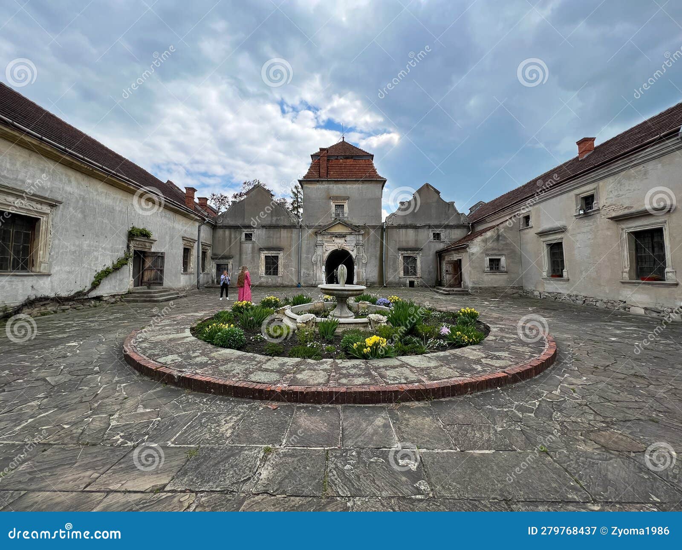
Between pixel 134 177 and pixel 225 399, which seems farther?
pixel 134 177

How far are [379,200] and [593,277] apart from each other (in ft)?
44.5

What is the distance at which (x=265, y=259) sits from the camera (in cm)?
2119

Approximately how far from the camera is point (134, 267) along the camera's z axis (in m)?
13.9

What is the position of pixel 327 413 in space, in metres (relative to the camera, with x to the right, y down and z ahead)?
(-0.16, 1.56, 3.05)

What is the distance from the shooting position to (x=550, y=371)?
4359 mm

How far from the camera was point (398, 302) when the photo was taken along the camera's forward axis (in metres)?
7.78

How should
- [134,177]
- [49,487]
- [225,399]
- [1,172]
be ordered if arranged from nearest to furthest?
[49,487] → [225,399] → [1,172] → [134,177]

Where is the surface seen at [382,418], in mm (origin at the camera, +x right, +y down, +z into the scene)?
(456, 1564, 2947)

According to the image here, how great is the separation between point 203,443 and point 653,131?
658 inches

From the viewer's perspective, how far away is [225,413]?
3.05m

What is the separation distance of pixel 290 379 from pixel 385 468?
1.79m

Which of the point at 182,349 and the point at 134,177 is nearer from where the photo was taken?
the point at 182,349

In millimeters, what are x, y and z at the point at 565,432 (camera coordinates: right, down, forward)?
(2253, 1582, 2717)

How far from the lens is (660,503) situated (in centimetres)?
188

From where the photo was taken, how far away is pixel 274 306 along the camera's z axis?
9.16 m

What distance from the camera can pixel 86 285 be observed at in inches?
427

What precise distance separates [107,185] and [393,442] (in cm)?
1518

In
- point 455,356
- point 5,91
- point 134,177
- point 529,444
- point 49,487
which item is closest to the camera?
point 49,487

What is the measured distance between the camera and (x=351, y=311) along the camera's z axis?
8523mm

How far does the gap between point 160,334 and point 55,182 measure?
844 cm

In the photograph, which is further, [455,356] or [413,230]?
[413,230]

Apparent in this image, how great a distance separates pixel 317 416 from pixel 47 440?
8.37ft
